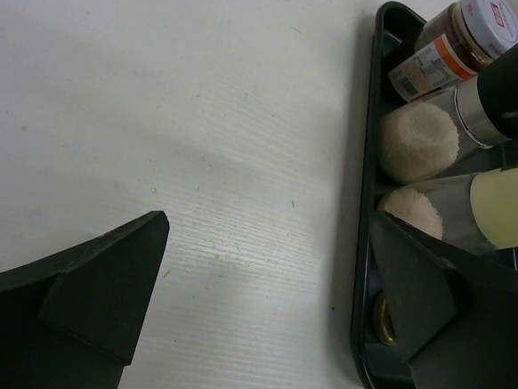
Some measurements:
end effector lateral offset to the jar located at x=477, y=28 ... right: 0.151 metres
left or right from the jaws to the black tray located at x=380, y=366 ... right
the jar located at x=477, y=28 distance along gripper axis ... 0.163 metres
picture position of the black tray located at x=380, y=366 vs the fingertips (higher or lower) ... lower
